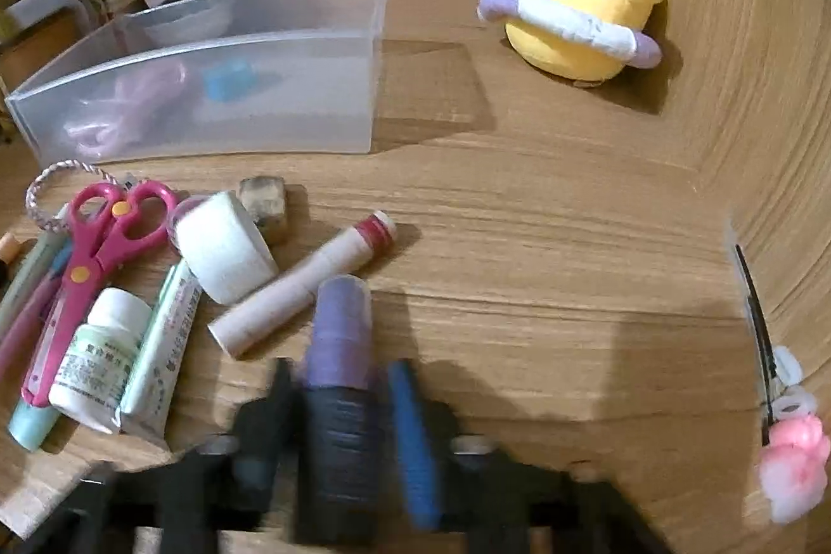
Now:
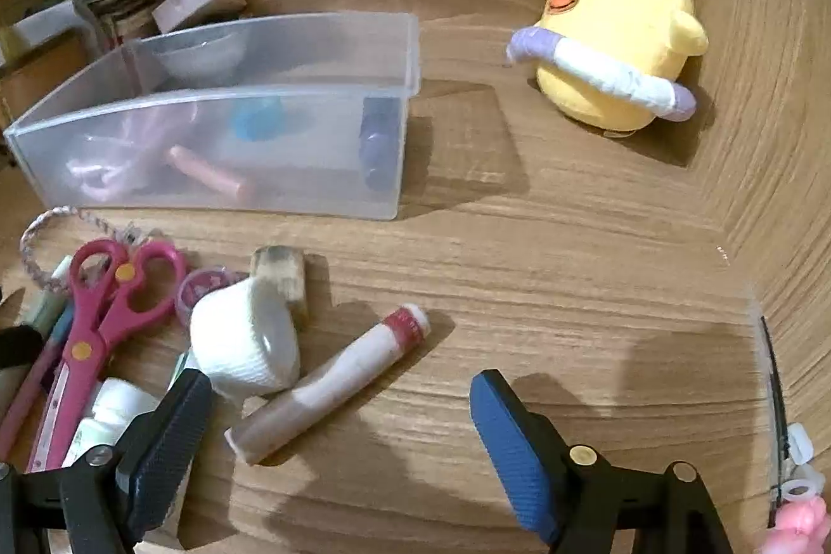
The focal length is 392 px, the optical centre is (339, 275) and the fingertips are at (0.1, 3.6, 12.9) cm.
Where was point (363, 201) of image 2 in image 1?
[339, 138]
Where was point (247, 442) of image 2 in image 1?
[228, 330]
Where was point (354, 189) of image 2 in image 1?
[331, 128]
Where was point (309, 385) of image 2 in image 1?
[285, 281]
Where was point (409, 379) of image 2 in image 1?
[382, 281]
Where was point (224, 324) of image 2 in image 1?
[208, 230]
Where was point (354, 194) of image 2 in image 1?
[331, 132]
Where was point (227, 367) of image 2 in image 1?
[212, 268]
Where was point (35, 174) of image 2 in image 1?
[34, 138]
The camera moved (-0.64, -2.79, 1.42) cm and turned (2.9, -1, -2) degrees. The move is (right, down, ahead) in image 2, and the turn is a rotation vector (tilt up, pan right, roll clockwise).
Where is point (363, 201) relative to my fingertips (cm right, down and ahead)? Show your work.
Same point in image 1: (339, 138)
Lens distortion: too large to triangulate
Depth by eye ~ 19.3 cm
Right of the camera = (x - centre x) * depth / focal length = (363 - 339) * 19.3 / 392 = 1.2 cm
Down from the camera = (y - centre y) * depth / focal length = (201 - 275) * 19.3 / 392 = -3.6 cm
Offset = (right, down, depth) - fingertips = (1.2, -3.6, 19.3) - (0.1, 3.6, 12.9) = (1.1, -7.2, 6.4) cm
Between the fingers? no
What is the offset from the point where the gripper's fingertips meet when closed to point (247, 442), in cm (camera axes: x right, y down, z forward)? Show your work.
Same point in image 1: (228, 330)
Lens distortion: too large to triangulate
Depth by eye ~ 11.7 cm
Right of the camera ~ -3.0 cm
Down from the camera ~ 5.4 cm
Offset = (right, down, depth) - fingertips = (-3.0, 5.4, 11.7) - (0.1, 3.6, 12.9) = (-3.1, 1.8, -1.2) cm
Between the fingers? maybe
